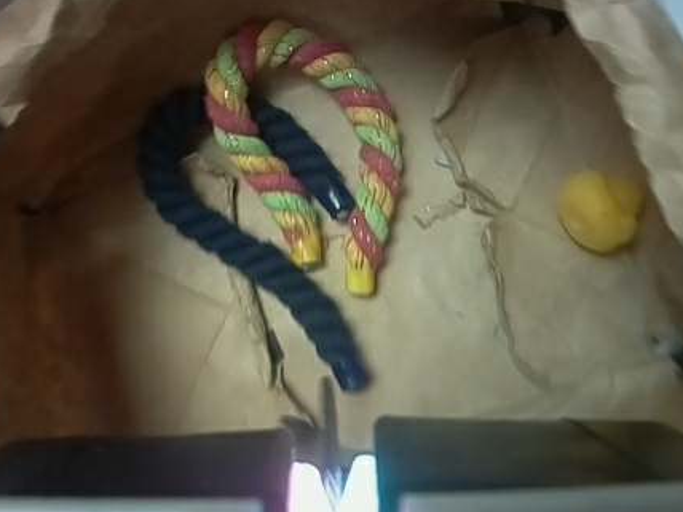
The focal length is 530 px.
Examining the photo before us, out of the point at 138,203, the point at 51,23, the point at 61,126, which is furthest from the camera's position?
the point at 138,203

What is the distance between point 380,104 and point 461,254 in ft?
0.23

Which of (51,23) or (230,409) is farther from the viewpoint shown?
(230,409)

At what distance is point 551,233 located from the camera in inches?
8.71

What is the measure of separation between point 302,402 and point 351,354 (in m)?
0.03

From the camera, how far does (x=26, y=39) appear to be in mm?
147

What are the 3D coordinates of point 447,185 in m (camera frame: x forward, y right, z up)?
(0.229, 0.045, 0.030)

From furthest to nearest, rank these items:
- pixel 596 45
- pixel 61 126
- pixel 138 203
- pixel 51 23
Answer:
pixel 138 203 > pixel 61 126 > pixel 51 23 > pixel 596 45

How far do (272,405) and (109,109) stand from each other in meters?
0.14

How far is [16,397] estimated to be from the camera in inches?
7.95

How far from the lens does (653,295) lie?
0.690 ft

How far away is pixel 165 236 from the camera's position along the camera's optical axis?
0.24 m

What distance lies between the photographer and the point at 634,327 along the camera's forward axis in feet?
0.69

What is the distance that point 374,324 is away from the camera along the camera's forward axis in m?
0.23

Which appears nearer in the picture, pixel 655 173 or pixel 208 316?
pixel 655 173

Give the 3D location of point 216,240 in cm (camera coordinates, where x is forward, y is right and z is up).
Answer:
(22.2, -5.3, 0.7)

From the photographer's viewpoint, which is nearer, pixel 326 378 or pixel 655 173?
pixel 655 173

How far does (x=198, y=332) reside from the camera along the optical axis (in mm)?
231

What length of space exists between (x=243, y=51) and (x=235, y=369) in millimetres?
133

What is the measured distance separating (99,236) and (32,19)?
112 millimetres

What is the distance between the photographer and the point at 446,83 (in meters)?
0.23

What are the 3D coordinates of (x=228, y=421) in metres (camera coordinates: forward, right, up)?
(0.225, -0.049, -0.072)

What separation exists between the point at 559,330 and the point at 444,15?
0.468ft
